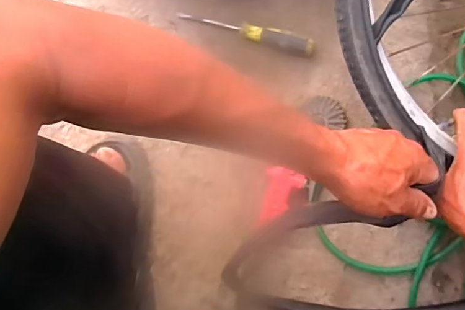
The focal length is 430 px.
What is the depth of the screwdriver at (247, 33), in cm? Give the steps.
Edges: (179, 14), (312, 57)
Actual span across the line of sight ≈ 19.3 cm
Span in the image = √((312 - 179)² + (57 - 14)²) = 140 px
Distance = focal length × actual span / span in the image = 430 × 19.3 / 140 = 59.3 cm
